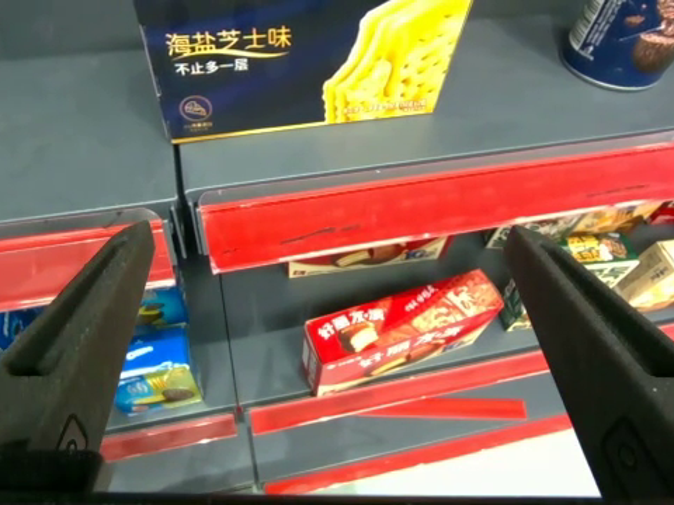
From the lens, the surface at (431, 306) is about 50.7 cm away.
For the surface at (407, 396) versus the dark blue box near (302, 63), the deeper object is the surface at (407, 396).
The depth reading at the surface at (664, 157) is 27.5 cm.
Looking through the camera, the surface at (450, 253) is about 66.9 cm away.
